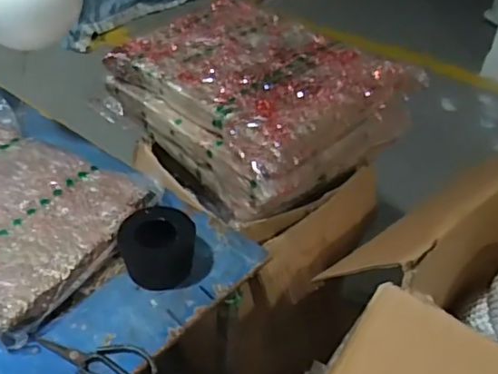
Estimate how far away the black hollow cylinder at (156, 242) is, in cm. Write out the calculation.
Edges: (156, 205), (156, 291)
True size ≈ 13.1 cm
Size in pixels = 291 - 205 = 86 px
Focal length ≈ 560 px
Depth = focal length * true size / size in pixels = 560 * 13.1 / 86 = 85.3 cm
